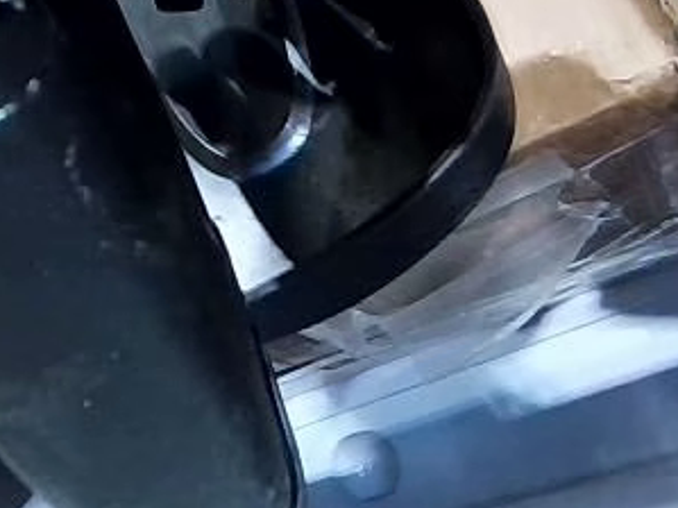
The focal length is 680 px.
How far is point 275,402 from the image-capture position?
0.09 metres

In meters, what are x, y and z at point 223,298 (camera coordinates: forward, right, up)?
(0.076, -0.013, -0.005)

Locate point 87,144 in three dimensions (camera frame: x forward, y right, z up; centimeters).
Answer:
(5.4, -2.1, 0.9)

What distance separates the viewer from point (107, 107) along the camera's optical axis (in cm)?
5.7

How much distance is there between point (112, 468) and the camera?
0.248 ft

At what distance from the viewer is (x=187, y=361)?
0.07 meters

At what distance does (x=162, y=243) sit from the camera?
6.5 centimetres

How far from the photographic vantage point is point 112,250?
0.06m

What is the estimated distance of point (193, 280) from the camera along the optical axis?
0.229 ft

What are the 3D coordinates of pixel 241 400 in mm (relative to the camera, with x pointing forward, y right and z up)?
(81, -12, -17)

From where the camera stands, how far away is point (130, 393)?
0.07 m

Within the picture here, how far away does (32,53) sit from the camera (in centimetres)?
4.8
